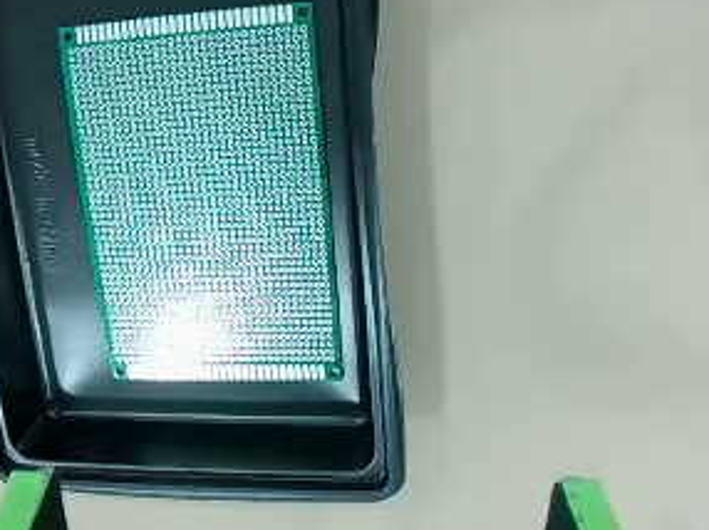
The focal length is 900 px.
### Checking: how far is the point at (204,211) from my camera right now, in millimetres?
Approximately 274 millimetres

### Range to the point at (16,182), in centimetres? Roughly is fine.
Approximately 28 centimetres

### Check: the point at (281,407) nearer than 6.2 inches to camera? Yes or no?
No

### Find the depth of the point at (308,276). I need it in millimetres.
Approximately 276 millimetres

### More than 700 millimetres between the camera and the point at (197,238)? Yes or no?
No

